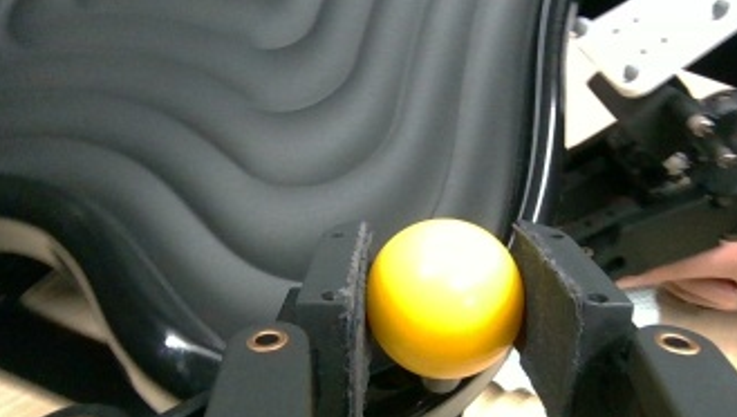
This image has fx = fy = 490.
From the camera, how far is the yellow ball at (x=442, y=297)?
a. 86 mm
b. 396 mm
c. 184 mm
a
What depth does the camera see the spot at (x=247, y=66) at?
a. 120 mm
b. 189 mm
b
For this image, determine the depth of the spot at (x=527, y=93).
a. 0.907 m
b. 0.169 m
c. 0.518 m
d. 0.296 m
b
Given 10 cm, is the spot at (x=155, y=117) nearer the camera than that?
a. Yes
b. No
b
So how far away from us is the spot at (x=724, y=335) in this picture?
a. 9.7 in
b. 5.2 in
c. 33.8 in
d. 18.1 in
a
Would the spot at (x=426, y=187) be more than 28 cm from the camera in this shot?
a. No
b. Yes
a
